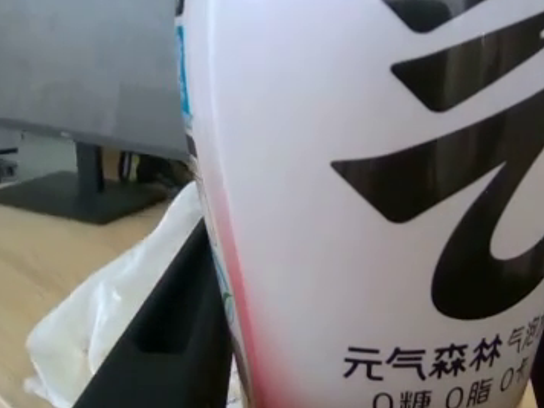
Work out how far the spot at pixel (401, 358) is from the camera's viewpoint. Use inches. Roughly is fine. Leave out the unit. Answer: 3
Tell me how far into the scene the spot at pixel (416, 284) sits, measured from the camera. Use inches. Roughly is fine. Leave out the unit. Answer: 3
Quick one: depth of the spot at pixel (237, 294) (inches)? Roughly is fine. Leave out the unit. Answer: 3
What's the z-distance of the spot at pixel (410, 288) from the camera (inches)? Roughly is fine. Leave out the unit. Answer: 3
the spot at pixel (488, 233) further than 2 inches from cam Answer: yes
